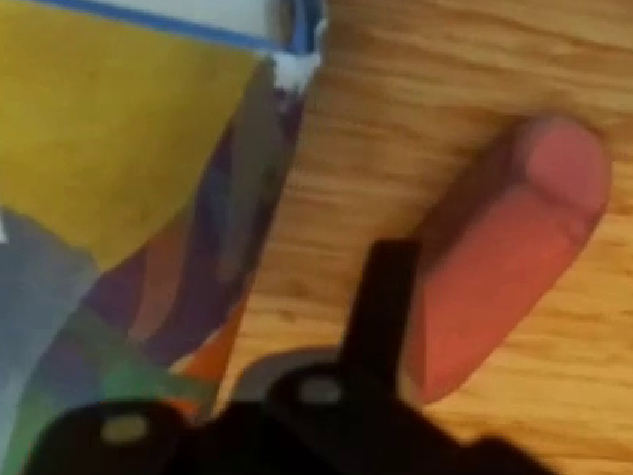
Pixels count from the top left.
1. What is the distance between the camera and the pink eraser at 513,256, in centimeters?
approx. 16.9 centimeters
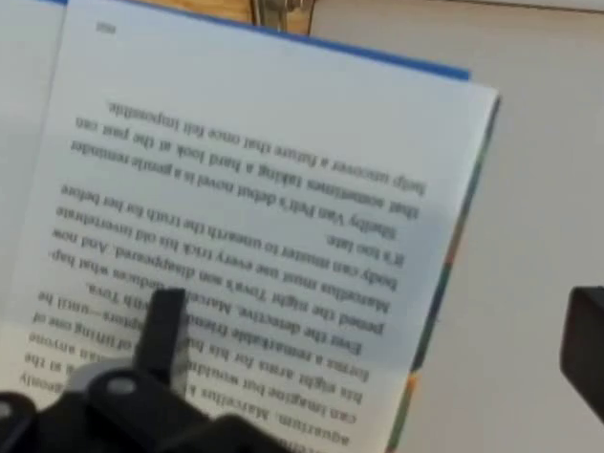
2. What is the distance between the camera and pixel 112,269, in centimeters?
approx. 15.8 centimeters
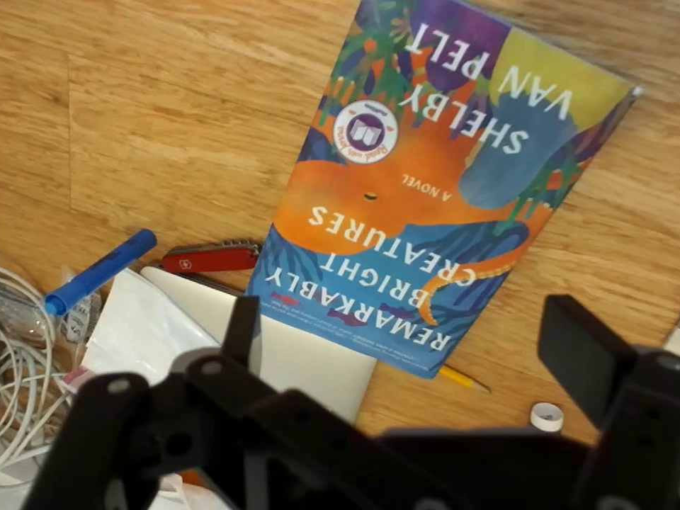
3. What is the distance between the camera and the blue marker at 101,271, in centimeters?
approx. 38.0 centimeters
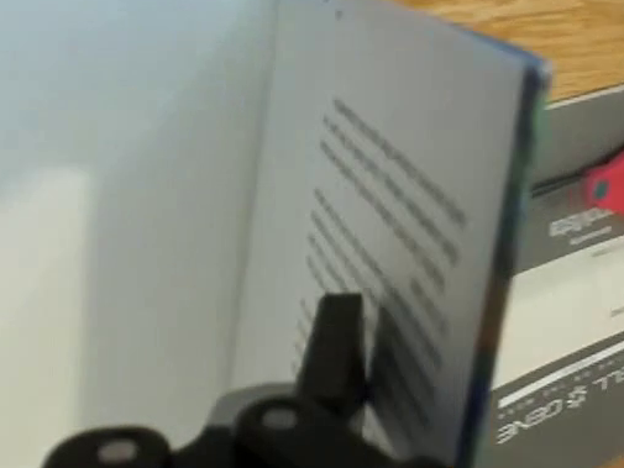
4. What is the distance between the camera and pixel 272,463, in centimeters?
approx. 10.8 centimeters
